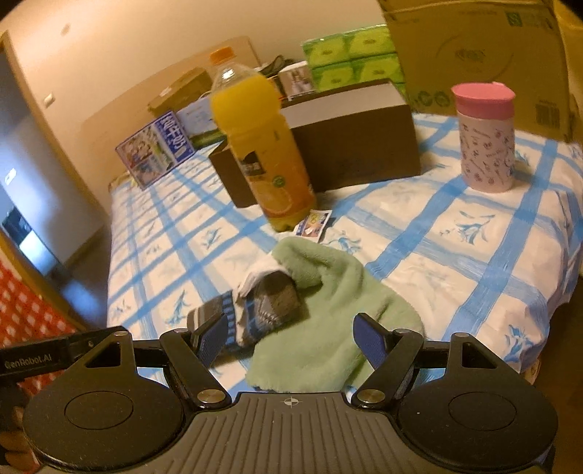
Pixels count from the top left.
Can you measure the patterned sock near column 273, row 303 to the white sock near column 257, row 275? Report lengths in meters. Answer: It comes to 0.031 m.
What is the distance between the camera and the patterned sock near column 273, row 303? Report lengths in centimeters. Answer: Around 25.7 cm.
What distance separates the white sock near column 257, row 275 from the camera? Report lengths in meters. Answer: It's about 0.262 m away.
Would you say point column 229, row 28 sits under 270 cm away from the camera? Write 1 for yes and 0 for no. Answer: 1
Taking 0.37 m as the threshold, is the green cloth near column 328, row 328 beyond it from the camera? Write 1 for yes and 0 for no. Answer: 0
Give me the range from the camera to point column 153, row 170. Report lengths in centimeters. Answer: Roughly 96.5 cm from the viewpoint.
